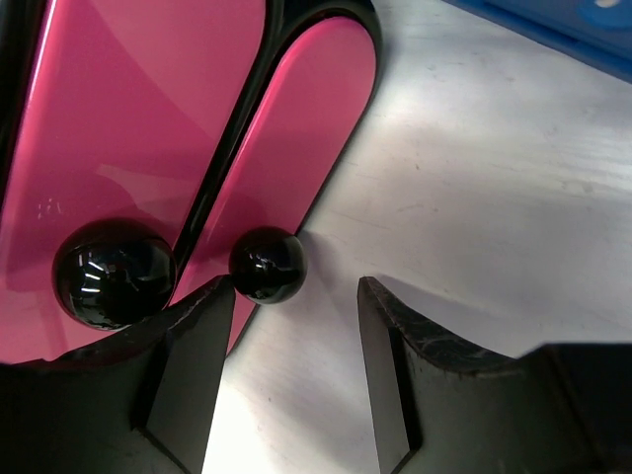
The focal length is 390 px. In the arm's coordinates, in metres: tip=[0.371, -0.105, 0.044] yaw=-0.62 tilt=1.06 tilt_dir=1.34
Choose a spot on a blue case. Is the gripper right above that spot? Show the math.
Blue case: pixel (591, 30)
Going straight down, the gripper lands at: (294, 284)
Error right in the image ≈ 0.096 m
Error up in the image ≈ 0.069 m
Image right, in the arm's axes = (cos(yaw), sin(yaw)) = (cos(-0.62), sin(-0.62)) = (0.814, -0.581)
Image up, in the arm's axes = (-sin(yaw), cos(yaw)) = (0.581, 0.814)
Move = error right × image right + error up × image up = 0.096 × (0.814, -0.581) + 0.069 × (0.581, 0.814) = (0.118, 0.000) m
Goal = tip + move = (0.371, -0.105) + (0.118, 0.000) = (0.489, -0.105) m
Distance to move = √(0.118² + 0.000²) = 0.118 m
Lined up (within 0.02 m)? 0.118 ≥ 0.02, so no
